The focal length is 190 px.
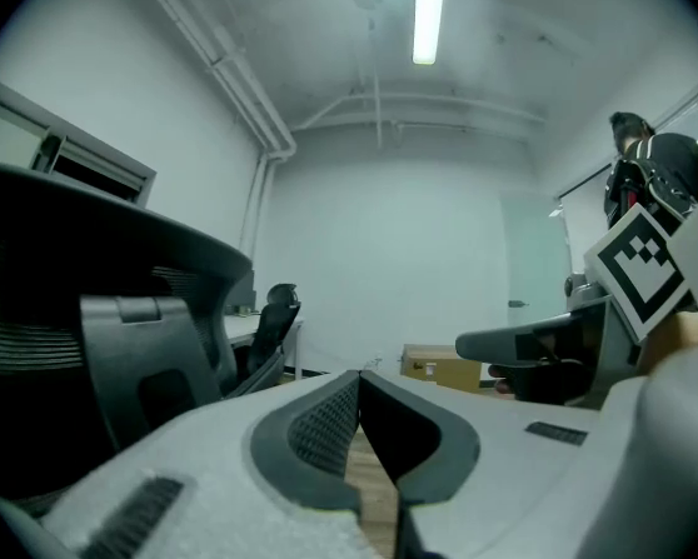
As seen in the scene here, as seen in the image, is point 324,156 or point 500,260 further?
point 324,156

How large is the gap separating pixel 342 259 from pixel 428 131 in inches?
89.58

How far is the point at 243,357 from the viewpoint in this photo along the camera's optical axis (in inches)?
56.20

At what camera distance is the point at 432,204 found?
2.115 meters

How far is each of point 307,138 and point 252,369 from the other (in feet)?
10.276

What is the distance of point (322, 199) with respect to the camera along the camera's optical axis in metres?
2.355

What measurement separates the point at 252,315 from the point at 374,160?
8.074ft

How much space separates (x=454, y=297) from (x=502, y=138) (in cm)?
263.6

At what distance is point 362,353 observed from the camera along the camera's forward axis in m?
2.147

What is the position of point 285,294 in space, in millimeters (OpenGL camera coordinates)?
(-503, -119, -1463)

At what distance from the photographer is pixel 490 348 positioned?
111mm

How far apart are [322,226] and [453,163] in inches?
77.76

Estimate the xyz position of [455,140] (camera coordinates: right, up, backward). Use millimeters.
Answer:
(1519, 2008, -2117)

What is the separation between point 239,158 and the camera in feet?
5.927

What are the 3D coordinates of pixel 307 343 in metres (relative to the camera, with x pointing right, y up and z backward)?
(-0.523, -0.794, -2.259)

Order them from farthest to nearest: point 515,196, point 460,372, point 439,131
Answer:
point 439,131 > point 515,196 > point 460,372

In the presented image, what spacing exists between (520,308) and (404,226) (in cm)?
175.4

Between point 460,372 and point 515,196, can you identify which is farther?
point 515,196

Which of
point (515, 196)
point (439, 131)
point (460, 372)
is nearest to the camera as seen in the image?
point (460, 372)

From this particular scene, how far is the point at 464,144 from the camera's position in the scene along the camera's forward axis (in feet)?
6.855

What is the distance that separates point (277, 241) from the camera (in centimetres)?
240.1

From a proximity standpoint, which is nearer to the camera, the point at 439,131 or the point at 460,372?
the point at 460,372

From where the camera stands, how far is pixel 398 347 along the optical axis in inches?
81.76
